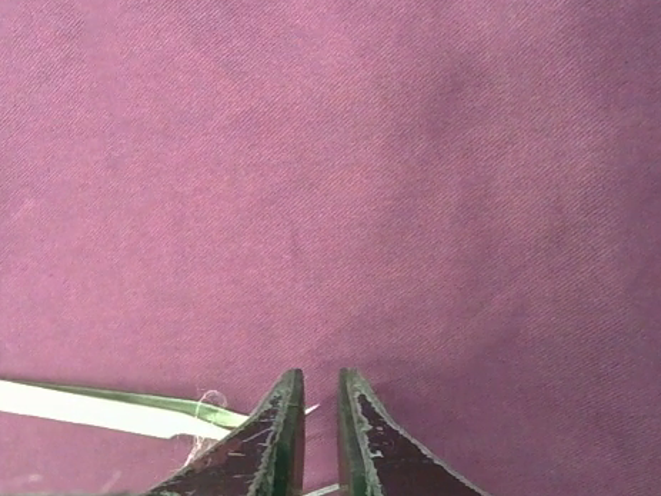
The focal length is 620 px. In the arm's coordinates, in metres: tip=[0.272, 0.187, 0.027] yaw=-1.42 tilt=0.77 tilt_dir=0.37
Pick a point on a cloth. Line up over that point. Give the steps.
Cloth: at (179, 176)
Spot straight below the gripper: (331, 376)
Error right in the picture ≈ -0.041 m
Error up in the picture ≈ 0.051 m
Picture right, in the arm's axes = (cos(yaw), sin(yaw)) = (cos(-1.42), sin(-1.42)) = (0.150, -0.989)
Picture up, in the arm's axes = (-sin(yaw), cos(yaw)) = (0.989, 0.150)
Move = error right · picture right + error up · picture up = -0.041 · (0.150, -0.989) + 0.051 · (0.989, 0.150) = (0.044, 0.048) m
Goal = tip + move = (0.272, 0.187) + (0.044, 0.048) = (0.316, 0.235) m
Distance to move = √(0.044² + 0.048²) = 0.065 m
Lined up to begin with (within 0.02 m)? 0.065 ≥ 0.02, so no
